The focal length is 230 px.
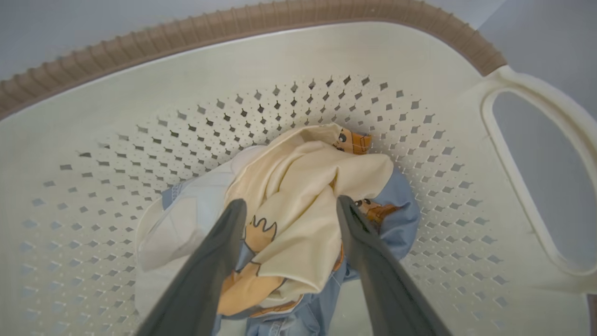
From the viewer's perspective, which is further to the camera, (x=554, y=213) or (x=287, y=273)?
(x=554, y=213)

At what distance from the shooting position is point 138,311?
0.622 ft

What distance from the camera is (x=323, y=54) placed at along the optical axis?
0.436 feet

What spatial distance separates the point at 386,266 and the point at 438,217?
136 millimetres

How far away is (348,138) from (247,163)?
90 millimetres

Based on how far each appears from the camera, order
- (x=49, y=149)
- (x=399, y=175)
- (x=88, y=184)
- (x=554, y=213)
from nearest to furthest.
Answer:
(x=49, y=149)
(x=88, y=184)
(x=399, y=175)
(x=554, y=213)

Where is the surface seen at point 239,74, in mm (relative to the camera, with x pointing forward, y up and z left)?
(130, 50, 33)

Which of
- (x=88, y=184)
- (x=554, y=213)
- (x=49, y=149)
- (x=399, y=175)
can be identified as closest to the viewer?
(x=49, y=149)

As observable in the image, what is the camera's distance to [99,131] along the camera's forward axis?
0.402ft

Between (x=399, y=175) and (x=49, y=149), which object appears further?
(x=399, y=175)

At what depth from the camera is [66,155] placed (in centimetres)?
12.3

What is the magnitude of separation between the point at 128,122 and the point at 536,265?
237 millimetres

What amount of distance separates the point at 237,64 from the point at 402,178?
15.4 cm

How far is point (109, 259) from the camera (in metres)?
0.18

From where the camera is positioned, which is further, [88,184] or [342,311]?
[342,311]

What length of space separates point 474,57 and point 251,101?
13.0cm

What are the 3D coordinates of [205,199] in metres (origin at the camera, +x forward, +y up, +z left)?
(0.183, -0.030, 0.073)

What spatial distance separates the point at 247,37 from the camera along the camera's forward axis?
111 millimetres

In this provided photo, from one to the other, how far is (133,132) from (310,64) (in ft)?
0.38

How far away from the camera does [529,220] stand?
11.7 centimetres

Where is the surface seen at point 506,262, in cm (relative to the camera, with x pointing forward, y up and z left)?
(13.2, -6.0, -12.5)

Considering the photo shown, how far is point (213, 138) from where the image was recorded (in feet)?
0.58

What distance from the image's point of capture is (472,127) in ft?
0.43
